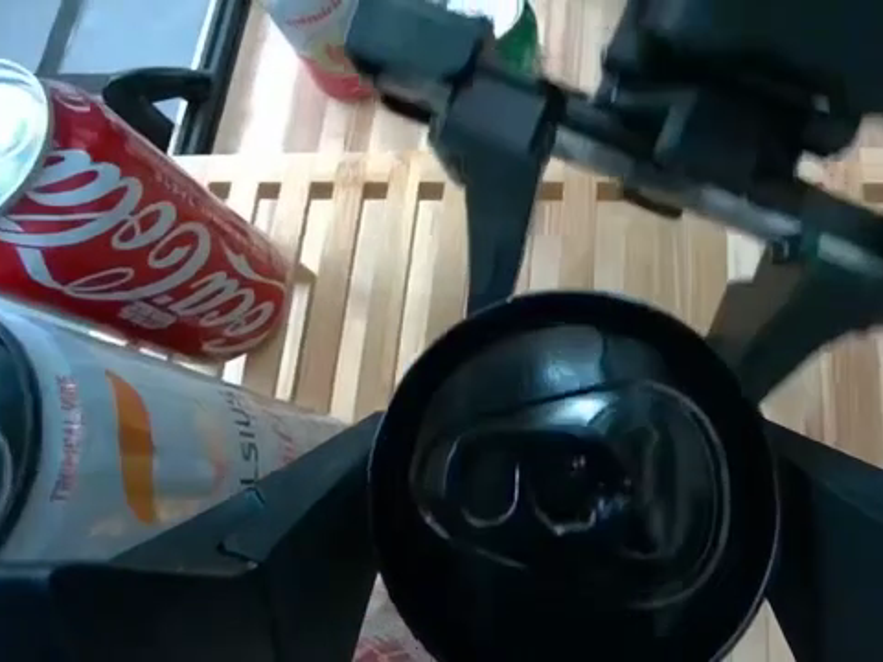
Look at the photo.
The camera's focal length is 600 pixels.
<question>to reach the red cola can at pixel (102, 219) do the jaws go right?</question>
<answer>no</answer>
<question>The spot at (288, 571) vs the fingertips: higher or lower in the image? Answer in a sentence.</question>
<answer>In the image, the spot at (288, 571) appears lower than the fingertips.</answer>
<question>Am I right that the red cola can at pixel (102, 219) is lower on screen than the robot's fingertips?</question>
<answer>No.</answer>
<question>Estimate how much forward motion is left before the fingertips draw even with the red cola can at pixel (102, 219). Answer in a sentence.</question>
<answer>Ignoring sideways offset, the red cola can at pixel (102, 219) is ahead of the fingertips along the approach axis by 0.068 metres.</answer>
